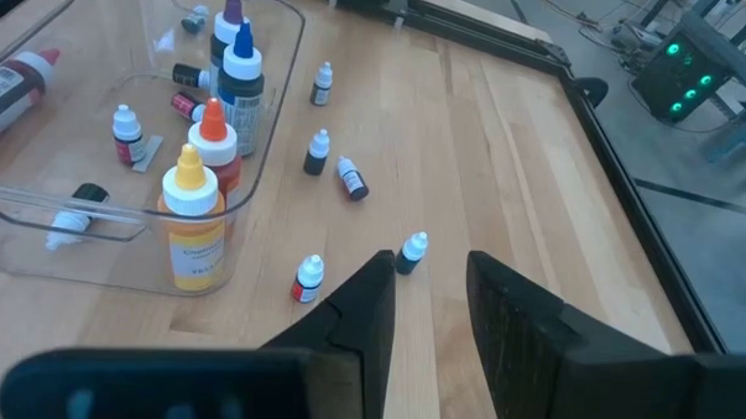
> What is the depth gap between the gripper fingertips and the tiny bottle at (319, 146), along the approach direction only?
257 millimeters
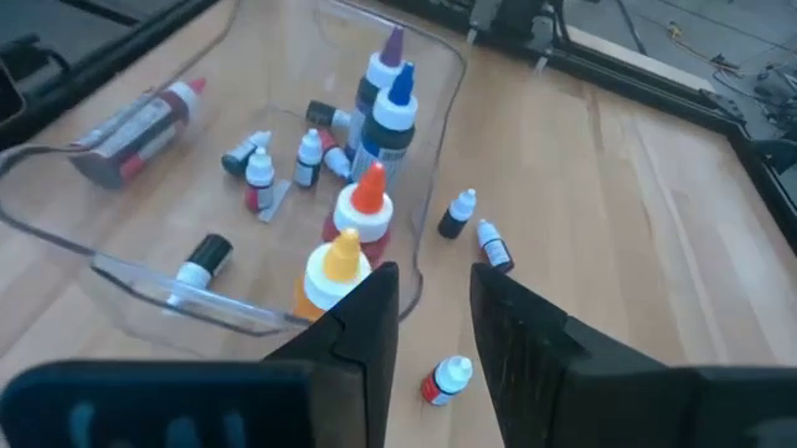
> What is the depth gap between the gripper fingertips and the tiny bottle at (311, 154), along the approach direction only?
198 millimeters
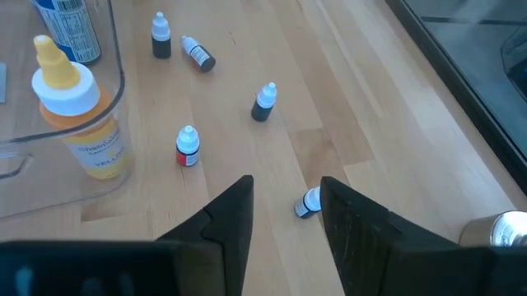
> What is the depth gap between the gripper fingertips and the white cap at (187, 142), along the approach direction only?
100 millimeters
